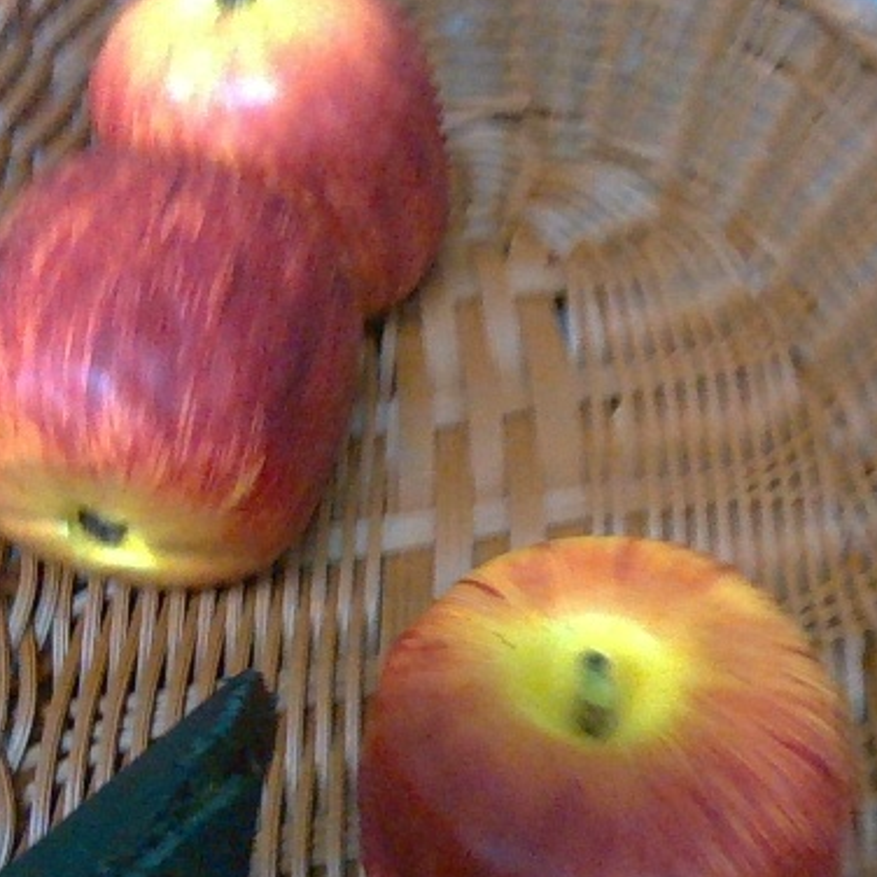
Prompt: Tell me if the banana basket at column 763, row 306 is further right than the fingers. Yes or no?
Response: Yes.

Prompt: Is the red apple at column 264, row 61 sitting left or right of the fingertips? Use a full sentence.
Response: To line up with the red apple at column 264, row 61, the gripper must shift left.

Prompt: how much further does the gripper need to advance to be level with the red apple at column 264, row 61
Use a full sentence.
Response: The along-axis distance from the fingertips to the red apple at column 264, row 61 works out to 10.5 cm.

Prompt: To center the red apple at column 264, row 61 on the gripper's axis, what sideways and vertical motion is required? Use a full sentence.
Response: To line the gripper up with the red apple at column 264, row 61 in its own frame, it should move 5.9 cm to the left and 5.3 cm up.

